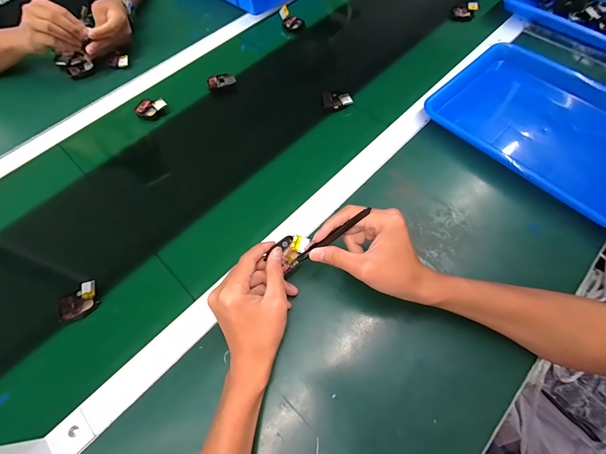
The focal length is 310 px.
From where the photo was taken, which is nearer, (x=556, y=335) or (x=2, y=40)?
(x=556, y=335)

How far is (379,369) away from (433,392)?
0.063 m

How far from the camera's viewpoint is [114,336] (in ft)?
1.309

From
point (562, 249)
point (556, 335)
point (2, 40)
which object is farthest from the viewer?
point (2, 40)

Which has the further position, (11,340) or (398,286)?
(11,340)

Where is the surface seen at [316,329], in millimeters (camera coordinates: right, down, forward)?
(17, 124, 369)

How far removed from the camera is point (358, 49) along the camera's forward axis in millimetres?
1113

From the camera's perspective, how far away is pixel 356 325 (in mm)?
371

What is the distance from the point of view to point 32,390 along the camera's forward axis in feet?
1.227

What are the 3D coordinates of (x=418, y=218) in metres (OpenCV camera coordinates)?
(0.162, -0.011, 0.433)

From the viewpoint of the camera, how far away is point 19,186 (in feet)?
2.235

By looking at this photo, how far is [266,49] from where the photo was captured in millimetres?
629

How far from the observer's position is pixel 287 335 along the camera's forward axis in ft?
1.207

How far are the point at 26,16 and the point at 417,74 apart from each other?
2.389ft

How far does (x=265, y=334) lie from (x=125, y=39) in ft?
2.173

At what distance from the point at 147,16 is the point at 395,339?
848 mm

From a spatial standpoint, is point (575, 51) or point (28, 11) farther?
point (575, 51)

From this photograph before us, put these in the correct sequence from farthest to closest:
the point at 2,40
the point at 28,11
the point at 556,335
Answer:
the point at 2,40 → the point at 28,11 → the point at 556,335

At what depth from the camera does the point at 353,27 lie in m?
1.134

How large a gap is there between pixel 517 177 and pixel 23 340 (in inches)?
36.52

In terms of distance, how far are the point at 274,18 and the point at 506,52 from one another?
45.9cm

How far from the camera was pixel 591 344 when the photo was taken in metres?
0.300

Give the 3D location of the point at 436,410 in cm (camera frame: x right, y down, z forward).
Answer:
(14.4, 19.8, 33.0)
